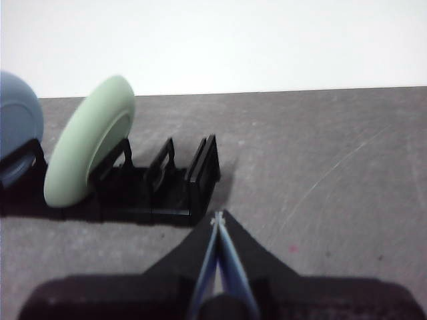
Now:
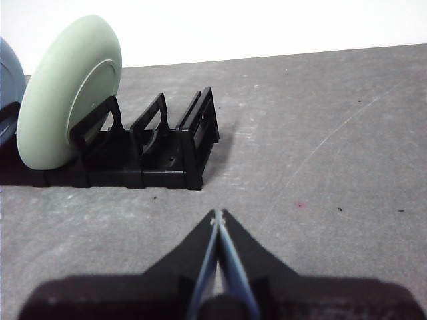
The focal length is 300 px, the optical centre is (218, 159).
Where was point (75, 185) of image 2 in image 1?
[89, 220]
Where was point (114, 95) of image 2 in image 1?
[127, 136]
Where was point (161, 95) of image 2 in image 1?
[170, 139]
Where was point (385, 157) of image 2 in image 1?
[369, 204]
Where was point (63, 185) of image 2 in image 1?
[77, 219]
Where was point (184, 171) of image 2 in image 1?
[189, 213]
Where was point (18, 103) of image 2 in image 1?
[37, 140]
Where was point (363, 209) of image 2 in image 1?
[347, 255]
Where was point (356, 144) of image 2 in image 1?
[344, 190]
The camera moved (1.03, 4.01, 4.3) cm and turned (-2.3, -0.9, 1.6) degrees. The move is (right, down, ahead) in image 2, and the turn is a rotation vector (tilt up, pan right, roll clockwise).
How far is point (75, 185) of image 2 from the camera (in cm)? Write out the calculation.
Match in image 1: (89, 220)
Lens distortion: small
Corrected for the turn = (89, 220) rotated by (2.3, 0.9, -1.6) degrees = (97, 211)
Parallax in y = 211 - 185 = 26 px
Pixels from centre = 211 - 159 = 52 px
Depth = (focal length * move down - pixels from centre * move ahead) / parallax = (300 * 4.01 - 52 * 4.3) / 26 = (1203 - 223.6) / 26 = 979.4 / 26 = 37.7 cm
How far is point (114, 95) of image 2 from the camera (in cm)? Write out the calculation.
Match in image 1: (127, 136)
Lens distortion: small
Corrected for the turn = (127, 136) rotated by (2.3, 0.9, -1.6) degrees = (131, 126)
Parallax in y = 126 - 95 = 31 px
Pixels from centre = 126 - 159 = -33 px
Depth = (focal length * move down - pixels from centre * move ahead) / parallax = (300 * 4.01 - (-33) * 4.3) / 31 = (1203 - (-141.9)) / 31 = 1344.9 / 31 = 43.4 cm
